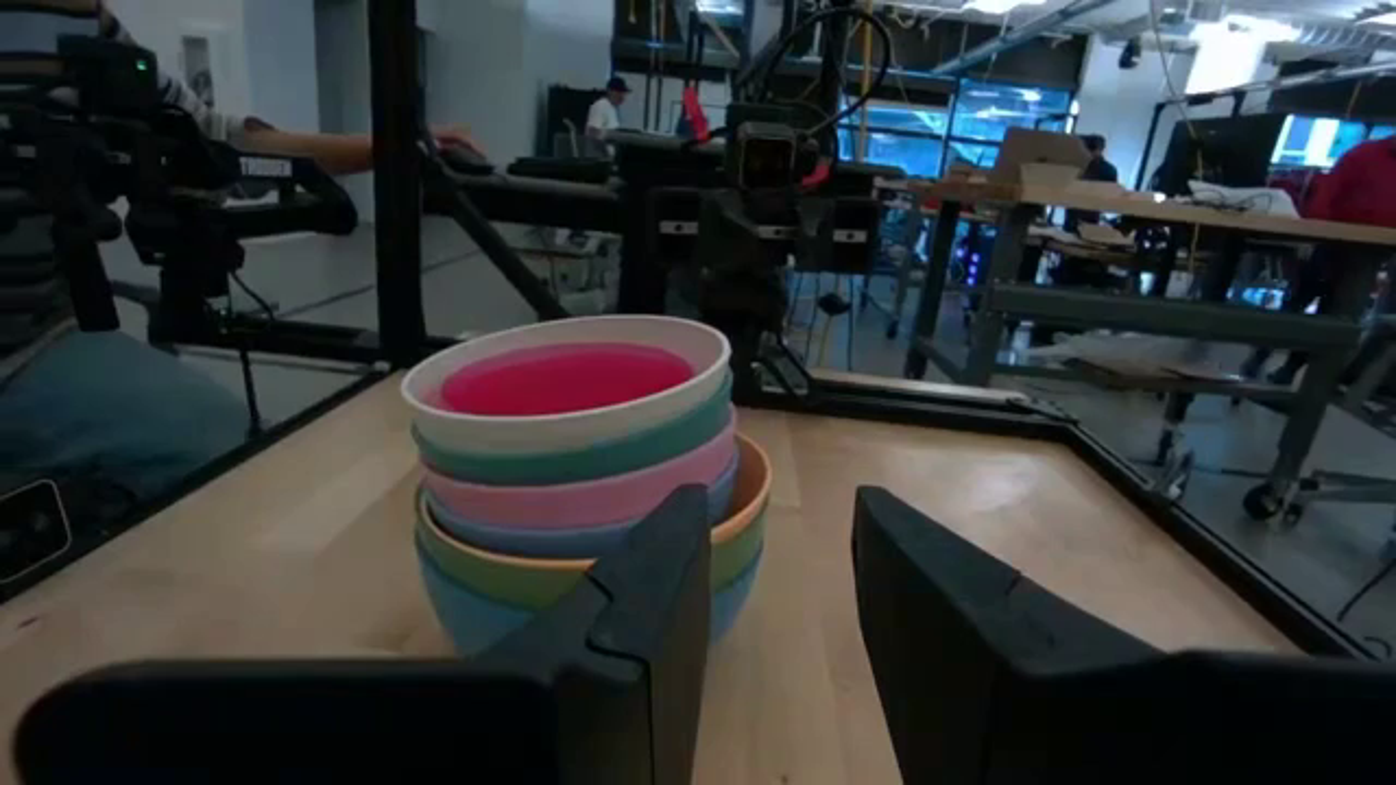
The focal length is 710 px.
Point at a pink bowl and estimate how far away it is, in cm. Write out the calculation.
Location: (598, 502)
Opposite edges: (450, 507), (732, 457)
Apparent size = √((732 - 450)² + (507 - 457)²) = 286 px
Physical size ≈ 12.2 cm
Distance = focal length × physical size / apparent size = 710 × 12.2 / 286 = 30.3 cm
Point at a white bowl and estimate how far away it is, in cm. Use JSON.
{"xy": [476, 435], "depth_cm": 26.8}
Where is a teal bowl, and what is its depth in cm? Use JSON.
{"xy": [483, 620], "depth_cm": 29.1}
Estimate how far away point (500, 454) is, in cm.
26.9
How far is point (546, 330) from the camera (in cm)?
37.4
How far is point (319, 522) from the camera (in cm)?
45.9
